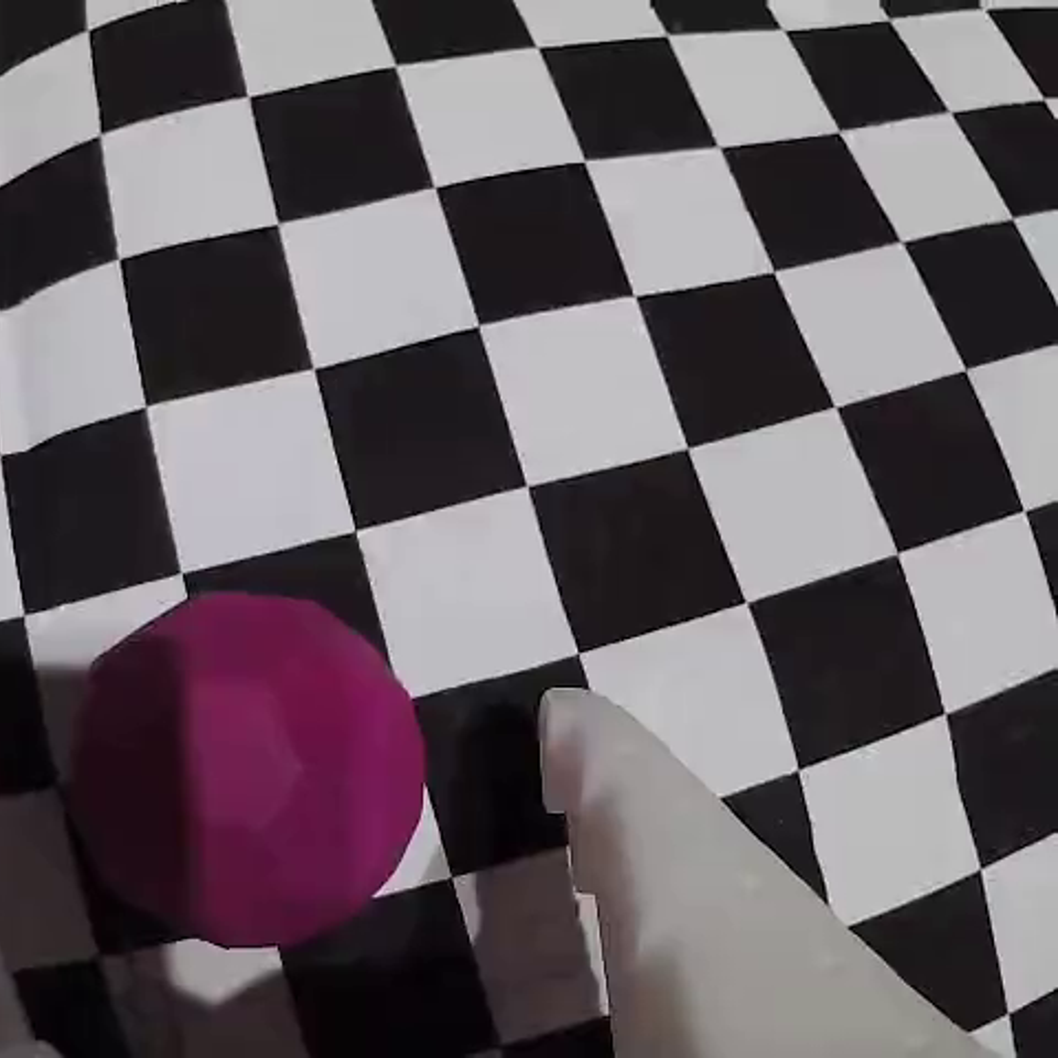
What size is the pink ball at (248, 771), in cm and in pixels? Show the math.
Real size: about 3.2 cm
Opposite edges: (73, 754), (419, 788)
Size in pixels = sqrt((419 - 73)^2 + (788 - 754)^2) = 348 px
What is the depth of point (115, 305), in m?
0.142
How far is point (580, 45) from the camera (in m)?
0.157
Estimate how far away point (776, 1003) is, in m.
0.072
